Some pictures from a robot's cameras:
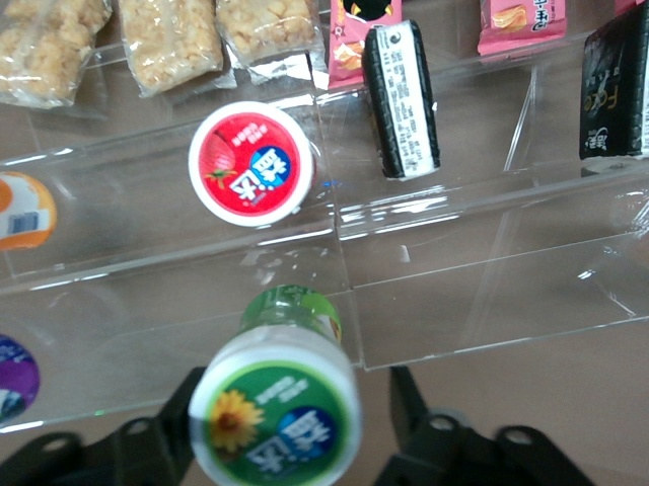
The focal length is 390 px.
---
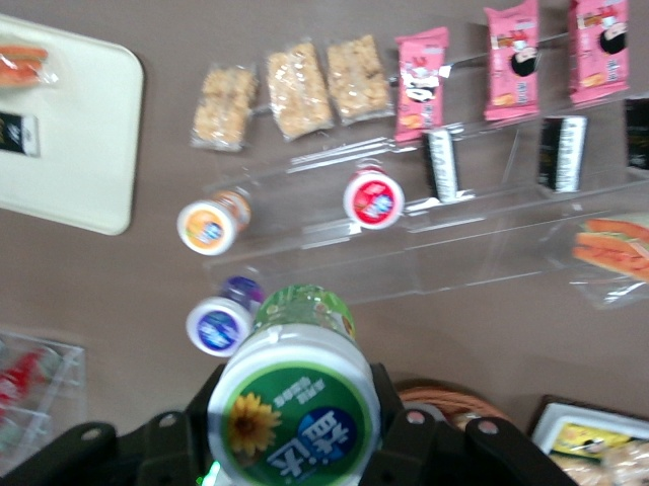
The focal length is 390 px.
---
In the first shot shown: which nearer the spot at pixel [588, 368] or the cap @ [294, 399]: cap @ [294, 399]
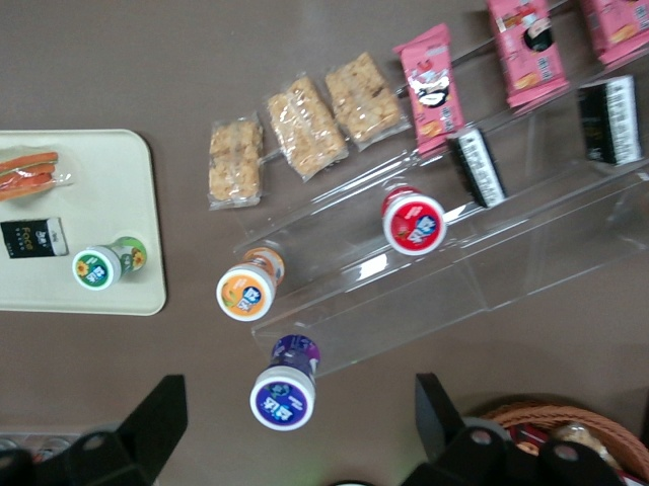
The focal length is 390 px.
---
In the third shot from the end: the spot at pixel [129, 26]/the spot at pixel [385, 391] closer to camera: spot at pixel [129, 26]
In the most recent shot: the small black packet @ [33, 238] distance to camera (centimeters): 53.7
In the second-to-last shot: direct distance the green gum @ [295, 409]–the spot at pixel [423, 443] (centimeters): 4.2
